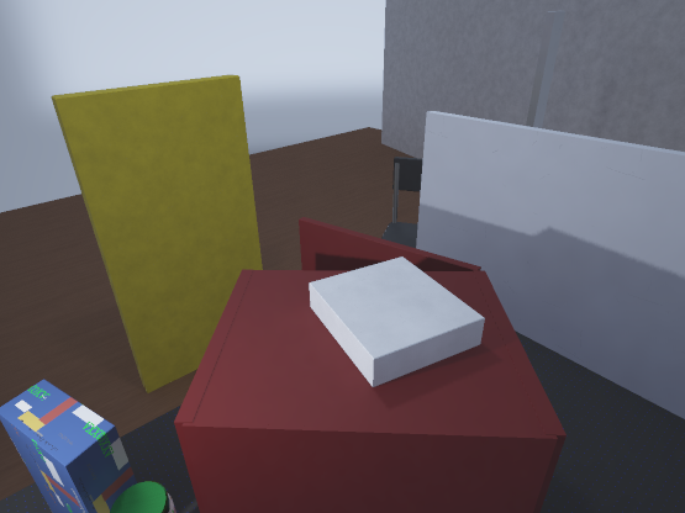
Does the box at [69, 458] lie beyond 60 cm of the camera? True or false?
False.
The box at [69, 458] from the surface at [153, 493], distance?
Somewhere around 10.5 cm.
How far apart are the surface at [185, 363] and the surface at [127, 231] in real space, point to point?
Somewhere around 75.9 cm.
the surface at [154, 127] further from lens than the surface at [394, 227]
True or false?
False.
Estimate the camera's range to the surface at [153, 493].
The depth is 49.7 cm.
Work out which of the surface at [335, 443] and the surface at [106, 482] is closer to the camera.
Closer: the surface at [335, 443]
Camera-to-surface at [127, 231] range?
Looks like 169.1 cm.
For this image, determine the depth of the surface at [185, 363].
It's 211.4 cm away.
